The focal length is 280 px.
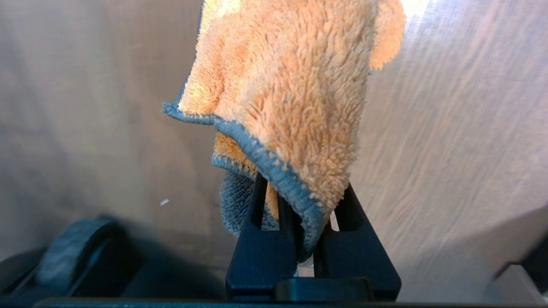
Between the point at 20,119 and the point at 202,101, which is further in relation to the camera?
the point at 20,119

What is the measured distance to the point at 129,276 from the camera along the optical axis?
18.91 inches

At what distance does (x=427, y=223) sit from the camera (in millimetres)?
428

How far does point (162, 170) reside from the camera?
0.430 metres

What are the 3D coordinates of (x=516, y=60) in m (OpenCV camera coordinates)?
(0.265, -0.099, 0.297)

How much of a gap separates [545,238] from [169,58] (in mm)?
600

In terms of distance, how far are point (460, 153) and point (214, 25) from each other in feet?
1.204

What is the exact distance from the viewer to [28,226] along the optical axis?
1.788 feet

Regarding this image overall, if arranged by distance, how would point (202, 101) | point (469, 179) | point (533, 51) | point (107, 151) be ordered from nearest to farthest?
point (202, 101) < point (533, 51) < point (469, 179) < point (107, 151)

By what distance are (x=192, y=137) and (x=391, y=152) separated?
10.91 inches

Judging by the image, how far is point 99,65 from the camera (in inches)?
13.79

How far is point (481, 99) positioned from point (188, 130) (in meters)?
0.372

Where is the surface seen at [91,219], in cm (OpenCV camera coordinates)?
(-34.0, 12.8, 51.1)

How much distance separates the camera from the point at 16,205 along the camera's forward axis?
515 millimetres

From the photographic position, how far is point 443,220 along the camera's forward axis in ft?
1.375

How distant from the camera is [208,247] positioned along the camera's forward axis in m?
0.518

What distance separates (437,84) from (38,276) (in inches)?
23.64

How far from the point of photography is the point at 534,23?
0.922ft

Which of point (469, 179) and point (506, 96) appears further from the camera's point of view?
point (469, 179)

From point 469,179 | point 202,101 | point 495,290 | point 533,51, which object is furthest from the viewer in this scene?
point 495,290

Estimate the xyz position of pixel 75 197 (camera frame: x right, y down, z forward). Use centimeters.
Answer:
(-35.3, 8.3, 48.5)

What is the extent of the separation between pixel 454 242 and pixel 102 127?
1.887ft

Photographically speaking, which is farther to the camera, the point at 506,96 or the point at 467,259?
the point at 467,259
